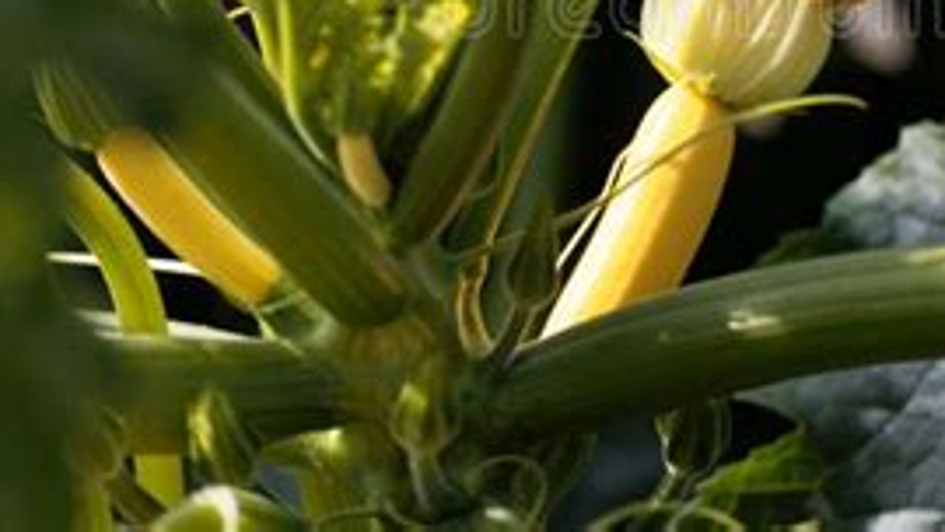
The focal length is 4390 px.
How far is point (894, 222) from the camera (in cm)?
120.1
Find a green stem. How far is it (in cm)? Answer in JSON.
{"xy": [495, 29], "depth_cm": 91.4}
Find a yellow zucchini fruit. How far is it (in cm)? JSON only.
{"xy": [652, 208], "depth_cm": 105.9}
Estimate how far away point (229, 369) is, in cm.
98.0
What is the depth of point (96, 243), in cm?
101.7
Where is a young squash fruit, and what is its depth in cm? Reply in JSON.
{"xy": [722, 68], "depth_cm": 107.2}
